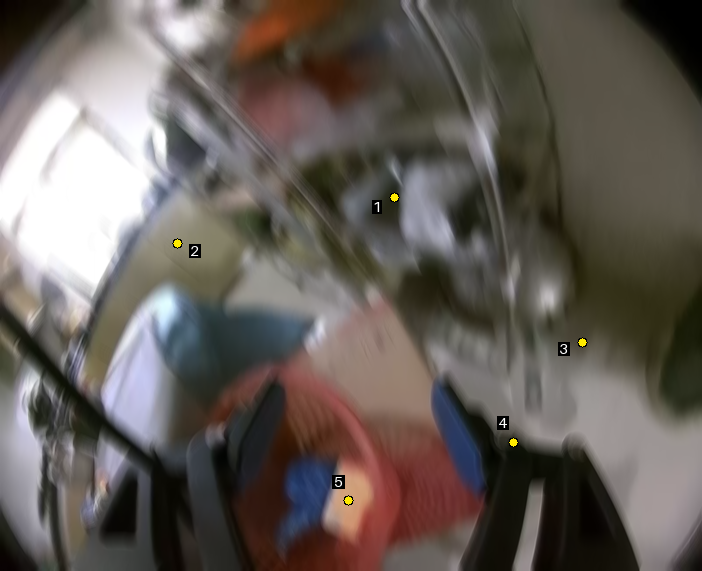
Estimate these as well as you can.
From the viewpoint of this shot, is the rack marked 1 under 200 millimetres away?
no
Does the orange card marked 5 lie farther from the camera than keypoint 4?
yes
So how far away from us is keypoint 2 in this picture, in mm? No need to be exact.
1331 millimetres
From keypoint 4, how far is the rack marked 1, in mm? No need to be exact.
472 millimetres
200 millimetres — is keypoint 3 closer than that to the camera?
no
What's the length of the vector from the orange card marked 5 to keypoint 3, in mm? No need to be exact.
656 millimetres
